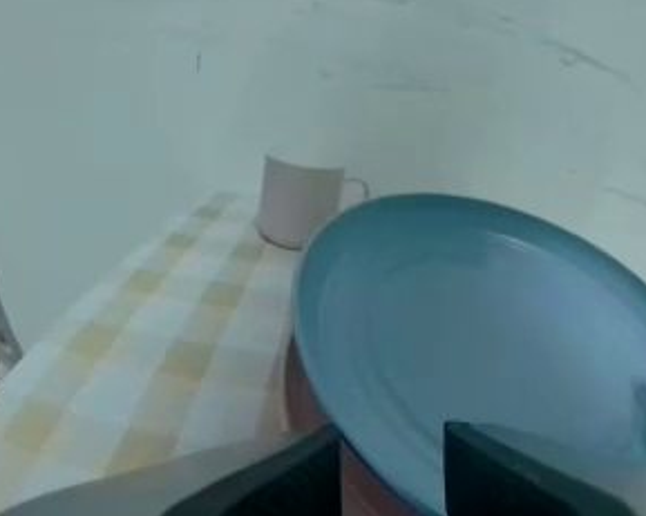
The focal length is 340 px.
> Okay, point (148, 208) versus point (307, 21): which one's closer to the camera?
point (307, 21)
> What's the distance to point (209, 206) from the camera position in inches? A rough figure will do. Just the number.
17
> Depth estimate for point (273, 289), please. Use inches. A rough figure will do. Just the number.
12
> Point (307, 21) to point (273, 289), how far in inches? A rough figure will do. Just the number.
12
